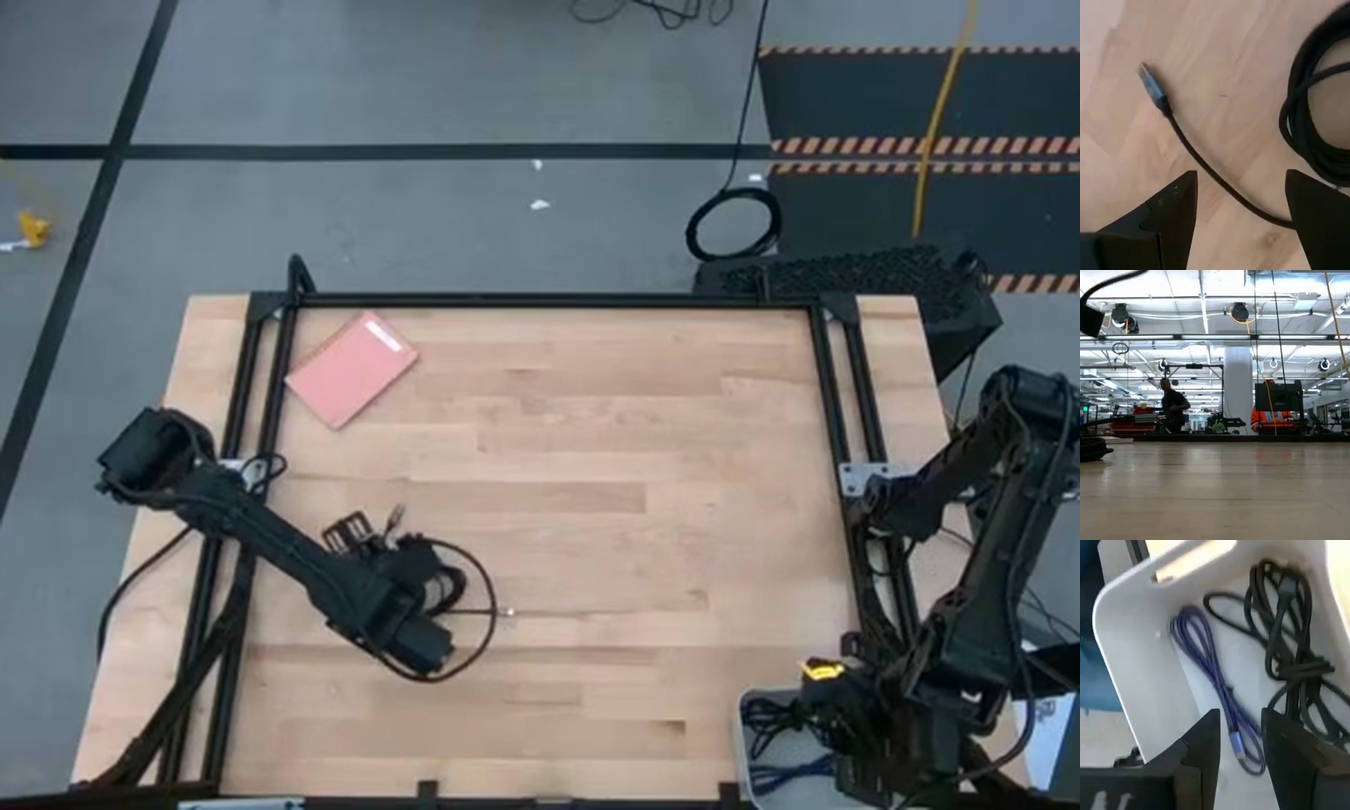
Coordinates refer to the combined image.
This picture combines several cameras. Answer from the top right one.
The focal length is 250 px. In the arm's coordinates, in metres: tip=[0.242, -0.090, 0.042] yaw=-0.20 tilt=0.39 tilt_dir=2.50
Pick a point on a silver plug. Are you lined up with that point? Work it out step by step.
Silver plug: pixel (1153, 80)
Spot straight below the gripper: (1262, 154)
Offset right in the image ≈ -0.078 m
Offset up in the image ≈ 0.048 m
Image right, in the arm's axes = (cos(yaw), sin(yaw)) = (cos(-0.20), sin(-0.20)) = (0.980, -0.199)
Image up, in the arm's axes = (-sin(yaw), cos(yaw)) = (0.199, 0.980)
Move = offset right × image right + offset up × image up = -0.078 × (0.980, -0.199) + 0.048 × (0.199, 0.980) = (-0.067, 0.063) m
New position = tip + move = (0.242, -0.090) + (-0.067, 0.063) = (0.175, -0.027) m
Distance to move = √((-0.067)² + 0.063²) = 0.092 m
Lined up (within 0.02 m)? 0.092 ≥ 0.02, so no
